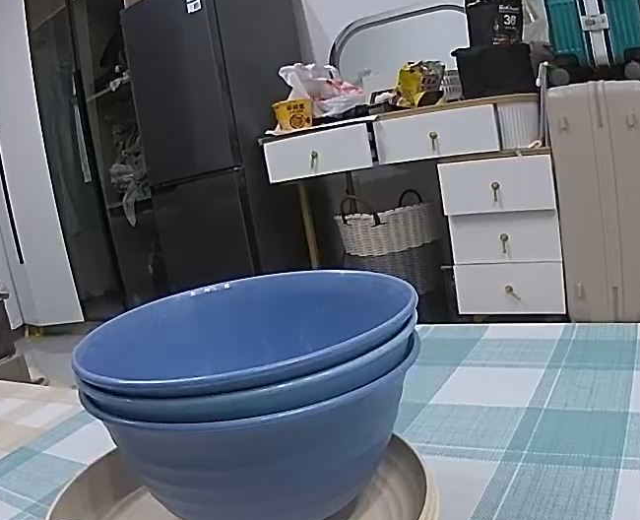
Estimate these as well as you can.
Which of pixel (170, 214) and pixel (63, 289) is at the front, depth-wise? Use a full sentence.
Between pixel (170, 214) and pixel (63, 289), the lens is nearest to pixel (170, 214).
Which of pixel (360, 311) and pixel (404, 100) is at the front, depth-wise? Use a full sentence.
Between pixel (360, 311) and pixel (404, 100), the lens is nearest to pixel (360, 311).
Which of pixel (472, 292) and pixel (189, 256) is at the front, depth-wise? Use a full sentence.
Between pixel (472, 292) and pixel (189, 256), the lens is nearest to pixel (472, 292).
Is pixel (160, 491) more than 0.51 m from where the picture was taken? (Y/N)
N
